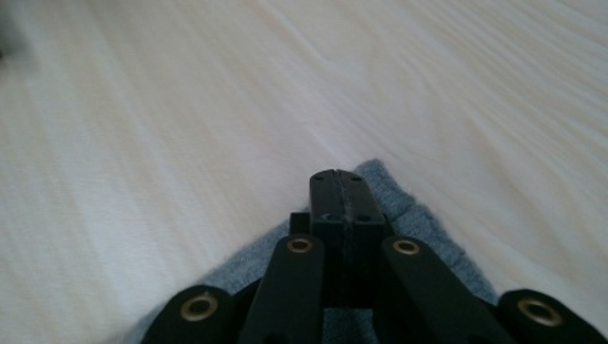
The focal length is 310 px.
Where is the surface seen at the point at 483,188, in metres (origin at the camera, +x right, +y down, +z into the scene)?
(0.071, 0.007, 0.122)

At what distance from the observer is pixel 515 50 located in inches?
5.91

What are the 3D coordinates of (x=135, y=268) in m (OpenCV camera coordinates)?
(-0.060, 0.035, 0.111)

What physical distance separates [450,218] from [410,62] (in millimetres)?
77

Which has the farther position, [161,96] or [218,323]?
[161,96]

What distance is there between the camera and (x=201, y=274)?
110mm

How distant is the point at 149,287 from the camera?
108 millimetres

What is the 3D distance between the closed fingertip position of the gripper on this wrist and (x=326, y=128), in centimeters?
3.3

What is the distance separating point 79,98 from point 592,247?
21.9cm

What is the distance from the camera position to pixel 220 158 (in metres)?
0.128

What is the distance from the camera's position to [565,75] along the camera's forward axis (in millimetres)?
144

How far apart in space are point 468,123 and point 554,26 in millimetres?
80

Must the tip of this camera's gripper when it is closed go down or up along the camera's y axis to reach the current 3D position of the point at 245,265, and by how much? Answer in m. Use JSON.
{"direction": "down", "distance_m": 0.020}

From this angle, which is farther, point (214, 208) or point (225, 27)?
point (225, 27)

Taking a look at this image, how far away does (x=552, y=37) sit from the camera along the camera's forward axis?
0.153m

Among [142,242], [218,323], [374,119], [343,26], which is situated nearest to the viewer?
[218,323]

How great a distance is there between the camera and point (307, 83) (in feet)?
0.470

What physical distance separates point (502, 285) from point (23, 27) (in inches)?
9.74

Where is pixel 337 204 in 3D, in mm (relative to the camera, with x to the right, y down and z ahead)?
(9, 9, 83)

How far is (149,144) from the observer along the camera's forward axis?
0.132m

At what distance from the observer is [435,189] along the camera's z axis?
0.122 m

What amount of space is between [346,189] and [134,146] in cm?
9.5

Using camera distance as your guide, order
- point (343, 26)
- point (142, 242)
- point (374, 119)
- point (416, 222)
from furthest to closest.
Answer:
1. point (343, 26)
2. point (374, 119)
3. point (142, 242)
4. point (416, 222)

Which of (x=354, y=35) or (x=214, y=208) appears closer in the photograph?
(x=214, y=208)

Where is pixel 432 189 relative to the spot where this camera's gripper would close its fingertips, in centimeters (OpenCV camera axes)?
(4.2, 0.1, 1.0)

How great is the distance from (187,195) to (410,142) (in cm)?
9.3

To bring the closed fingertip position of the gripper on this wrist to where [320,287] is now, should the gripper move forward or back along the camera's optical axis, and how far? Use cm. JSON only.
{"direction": "back", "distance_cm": 5.5}
